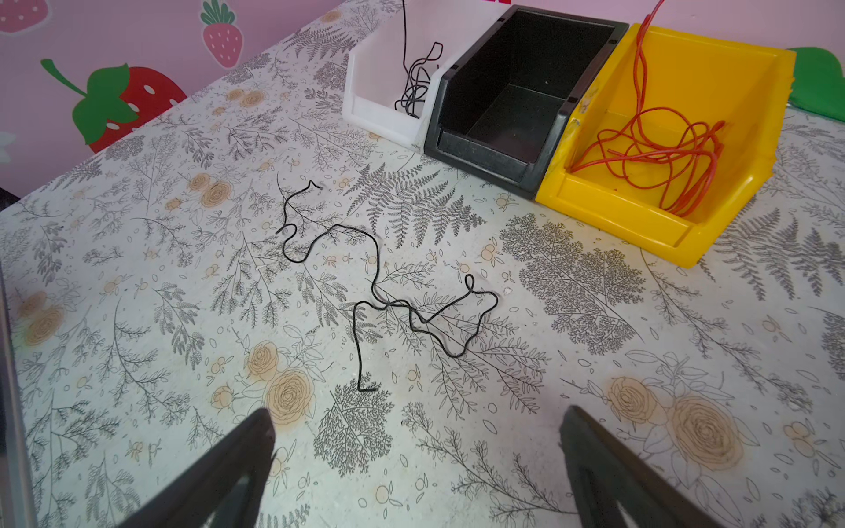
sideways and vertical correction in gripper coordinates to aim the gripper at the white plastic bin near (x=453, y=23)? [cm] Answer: Move 5.0cm to the right and 16.6cm up.
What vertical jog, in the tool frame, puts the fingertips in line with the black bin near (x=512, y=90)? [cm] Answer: Go 9.5cm up.
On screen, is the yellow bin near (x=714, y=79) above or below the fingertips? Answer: The yellow bin near (x=714, y=79) appears above the fingertips in the photo.
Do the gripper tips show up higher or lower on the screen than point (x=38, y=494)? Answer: The gripper tips are higher in the frame.
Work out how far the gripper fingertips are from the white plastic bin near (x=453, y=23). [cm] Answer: 42.8cm from the fingertips.
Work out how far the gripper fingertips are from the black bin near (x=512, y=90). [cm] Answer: 39.3cm from the fingertips.
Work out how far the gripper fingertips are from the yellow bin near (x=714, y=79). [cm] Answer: 37.0cm from the fingertips.
